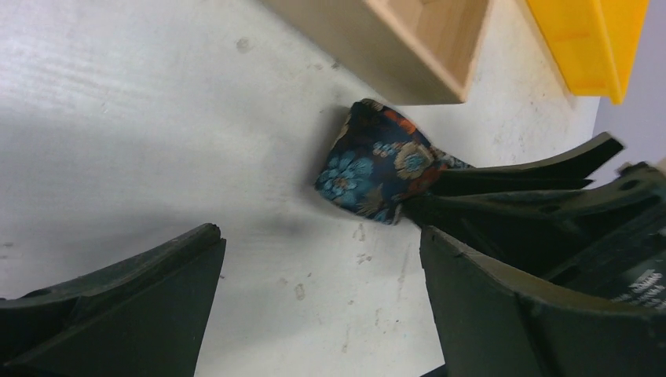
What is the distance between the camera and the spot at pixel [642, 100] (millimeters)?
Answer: About 651 mm.
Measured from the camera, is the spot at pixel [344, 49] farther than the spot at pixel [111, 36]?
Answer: Yes.
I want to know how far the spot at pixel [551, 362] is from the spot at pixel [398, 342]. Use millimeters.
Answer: About 266 mm.
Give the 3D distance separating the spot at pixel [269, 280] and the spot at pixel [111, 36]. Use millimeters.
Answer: About 140 mm.
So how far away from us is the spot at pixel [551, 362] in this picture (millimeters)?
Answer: About 60 mm.
